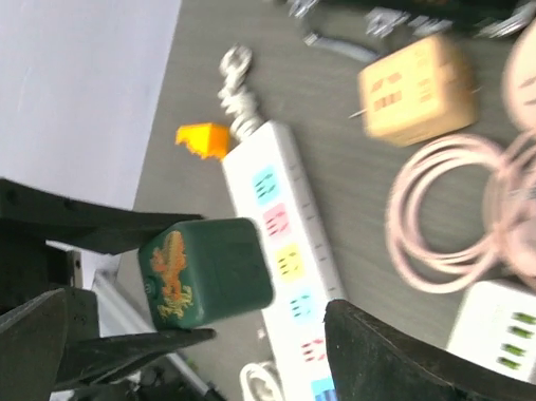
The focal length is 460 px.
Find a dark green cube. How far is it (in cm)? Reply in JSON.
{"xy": [205, 273], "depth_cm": 24.0}
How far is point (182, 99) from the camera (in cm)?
62.3
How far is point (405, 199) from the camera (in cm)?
37.3
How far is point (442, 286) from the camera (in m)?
0.340
